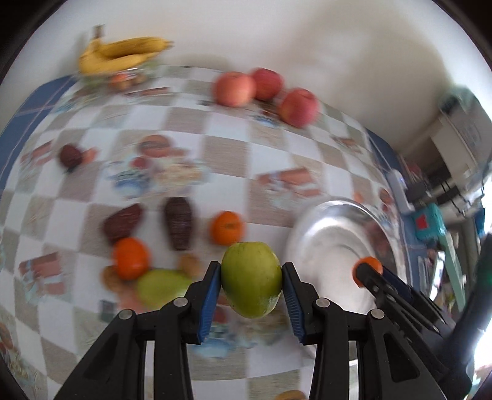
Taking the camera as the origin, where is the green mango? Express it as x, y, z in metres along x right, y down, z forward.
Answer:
(0.001, 0.034, 0.101)
